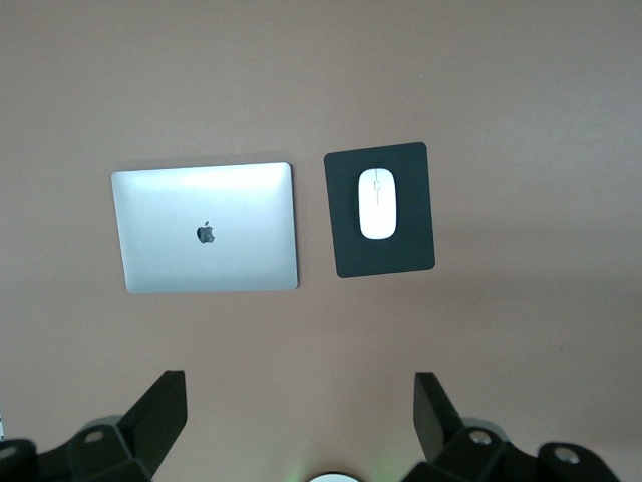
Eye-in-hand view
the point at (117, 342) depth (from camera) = 70.9 cm.
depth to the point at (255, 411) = 71.5 cm.
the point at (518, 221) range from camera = 62.9 cm.
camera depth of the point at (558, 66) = 58.6 cm.
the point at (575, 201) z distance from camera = 61.7 cm.
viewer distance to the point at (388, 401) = 69.5 cm.
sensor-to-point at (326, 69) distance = 60.8 cm.
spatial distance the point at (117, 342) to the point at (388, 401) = 50.5 cm.
